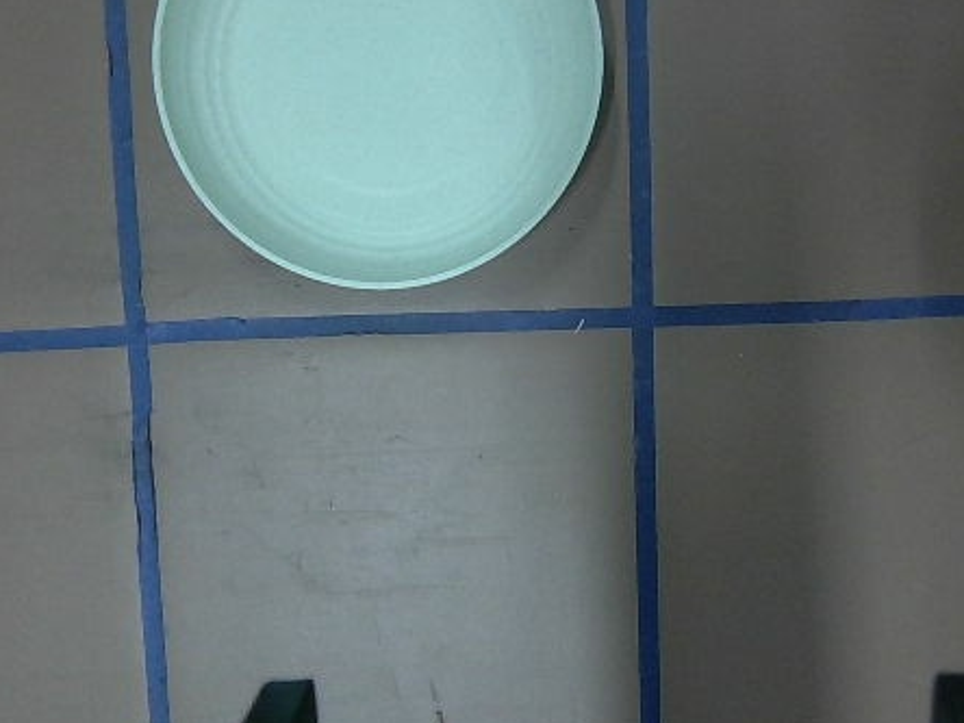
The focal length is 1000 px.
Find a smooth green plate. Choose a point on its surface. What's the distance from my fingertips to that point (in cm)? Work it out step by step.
Where the fingertips would meet: pixel (617, 700), depth ≈ 16.0 cm
Smooth green plate: pixel (376, 33), depth ≈ 46.5 cm
Ahead = object depth − fingertip depth = 46.5 − 16.0 = 30.5 cm
Right of the fingertips ≈ -8.9 cm
Down from the fingertips ≈ -19.8 cm
Total distance = √(ahead² + right² + down²) = √(30.5² + (-8.9)² + (-19.8)²) = 37.4 cm
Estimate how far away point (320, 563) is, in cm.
49.1
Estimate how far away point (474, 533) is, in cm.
48.8
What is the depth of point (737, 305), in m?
0.477
